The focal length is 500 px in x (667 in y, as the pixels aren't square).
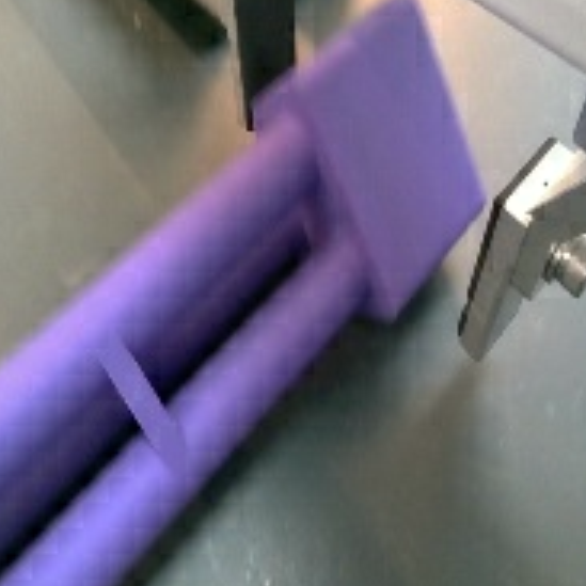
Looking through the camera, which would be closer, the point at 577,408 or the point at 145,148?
the point at 577,408

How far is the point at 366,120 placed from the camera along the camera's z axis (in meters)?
0.121

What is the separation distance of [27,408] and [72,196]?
0.297 ft

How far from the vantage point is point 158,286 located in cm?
10.7

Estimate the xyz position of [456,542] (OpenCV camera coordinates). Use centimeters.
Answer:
(4.1, 4.7, 12.2)

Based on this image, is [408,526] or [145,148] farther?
[145,148]

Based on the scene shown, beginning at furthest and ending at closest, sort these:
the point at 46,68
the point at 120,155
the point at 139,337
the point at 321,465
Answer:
the point at 46,68 > the point at 120,155 > the point at 321,465 > the point at 139,337

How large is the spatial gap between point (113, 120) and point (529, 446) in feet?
0.537

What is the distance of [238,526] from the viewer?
0.126m

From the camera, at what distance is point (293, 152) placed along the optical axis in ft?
0.390

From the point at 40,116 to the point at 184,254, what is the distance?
11.6 centimetres

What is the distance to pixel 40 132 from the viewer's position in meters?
0.188

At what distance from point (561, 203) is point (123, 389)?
92 mm

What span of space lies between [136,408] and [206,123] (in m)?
0.106

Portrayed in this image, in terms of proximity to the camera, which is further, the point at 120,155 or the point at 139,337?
the point at 120,155

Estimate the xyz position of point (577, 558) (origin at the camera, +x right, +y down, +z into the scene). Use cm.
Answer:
(7.1, 5.0, 11.9)

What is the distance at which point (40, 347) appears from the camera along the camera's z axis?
100 mm

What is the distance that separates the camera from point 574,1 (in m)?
0.061

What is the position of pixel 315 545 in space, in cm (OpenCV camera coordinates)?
(0.6, 4.7, 12.3)

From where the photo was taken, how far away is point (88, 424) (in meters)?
0.115

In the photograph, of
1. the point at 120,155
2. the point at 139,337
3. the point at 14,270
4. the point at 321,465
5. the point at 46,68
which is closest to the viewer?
the point at 139,337

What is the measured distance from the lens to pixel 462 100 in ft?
0.633

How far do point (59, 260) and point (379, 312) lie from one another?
102mm
